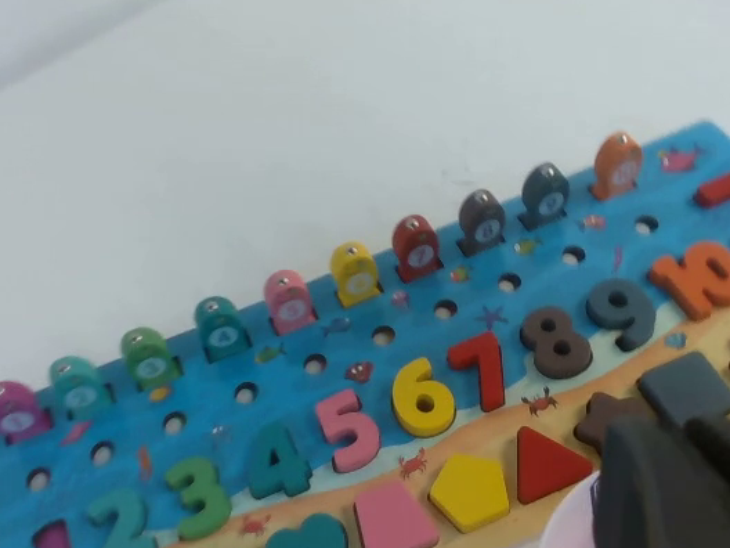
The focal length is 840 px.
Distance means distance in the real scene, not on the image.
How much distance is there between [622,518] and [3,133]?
60.3cm

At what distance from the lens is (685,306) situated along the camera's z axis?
0.43 meters

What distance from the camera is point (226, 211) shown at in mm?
533

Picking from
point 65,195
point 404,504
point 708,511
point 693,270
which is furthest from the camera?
point 65,195

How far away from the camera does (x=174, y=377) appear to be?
44.4cm

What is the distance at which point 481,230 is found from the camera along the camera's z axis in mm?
470

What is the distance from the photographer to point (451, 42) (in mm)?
618

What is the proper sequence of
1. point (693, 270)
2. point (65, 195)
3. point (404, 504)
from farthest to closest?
point (65, 195), point (693, 270), point (404, 504)

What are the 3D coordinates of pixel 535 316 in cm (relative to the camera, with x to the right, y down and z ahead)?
(8.8, 2.2, 43.6)

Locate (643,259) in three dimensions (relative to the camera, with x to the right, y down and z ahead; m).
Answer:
(0.152, -0.008, 0.464)

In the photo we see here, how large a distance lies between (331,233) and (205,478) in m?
0.18

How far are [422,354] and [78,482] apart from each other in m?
0.18

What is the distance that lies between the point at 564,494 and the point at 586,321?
0.327 feet

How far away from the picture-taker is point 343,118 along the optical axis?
0.58 m

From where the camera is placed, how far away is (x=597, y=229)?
483 mm

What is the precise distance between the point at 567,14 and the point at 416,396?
0.35 metres

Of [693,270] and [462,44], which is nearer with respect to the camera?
[693,270]

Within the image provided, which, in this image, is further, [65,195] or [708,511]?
[65,195]

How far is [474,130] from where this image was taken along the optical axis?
1.814 feet

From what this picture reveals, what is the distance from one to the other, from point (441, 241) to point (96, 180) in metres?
0.24

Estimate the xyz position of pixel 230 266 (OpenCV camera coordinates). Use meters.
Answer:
(-0.080, -0.005, 0.501)

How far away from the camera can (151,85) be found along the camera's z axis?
0.63 metres
